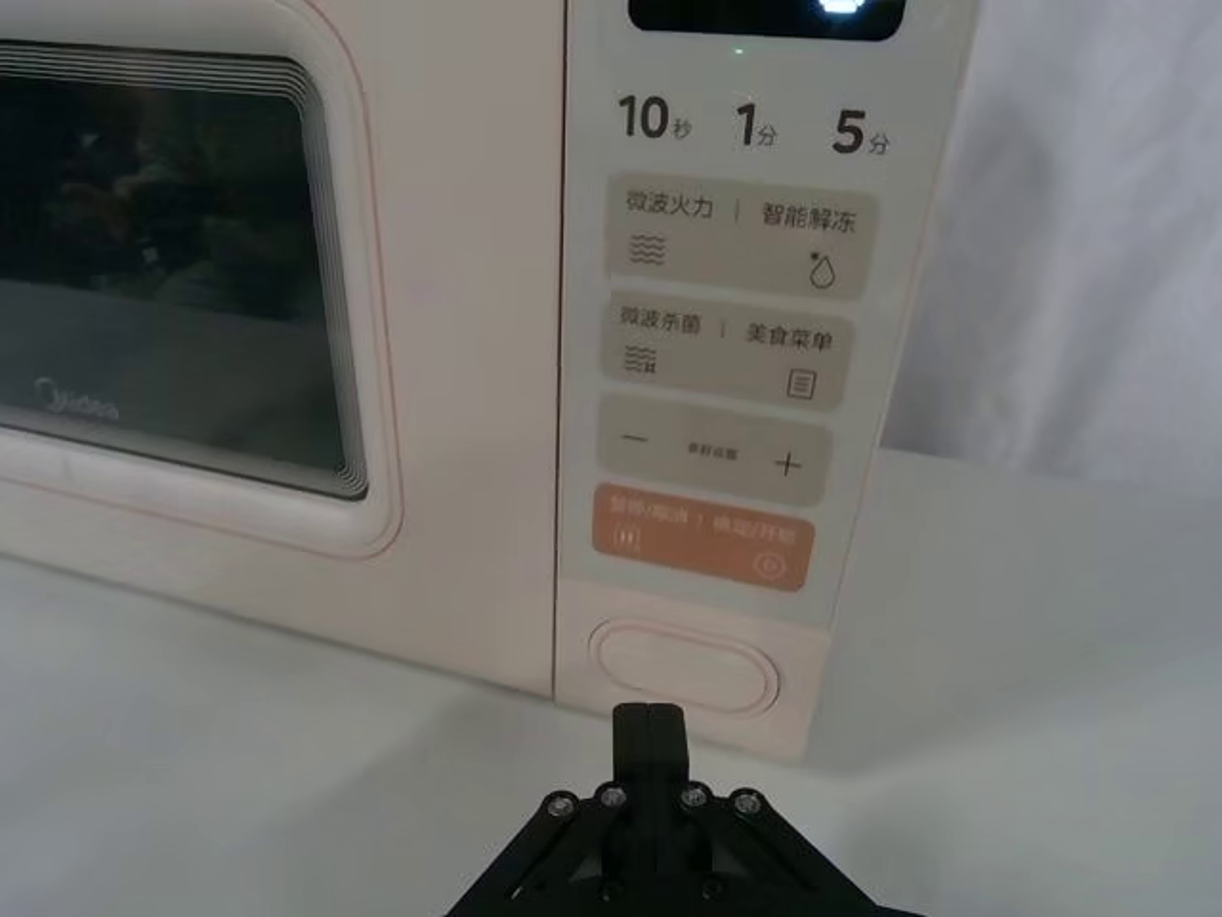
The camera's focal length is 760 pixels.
the orange key distance to camera - 8.1in
the orange key real-world length - 2.3in
estimated depth of the button - 8.8in
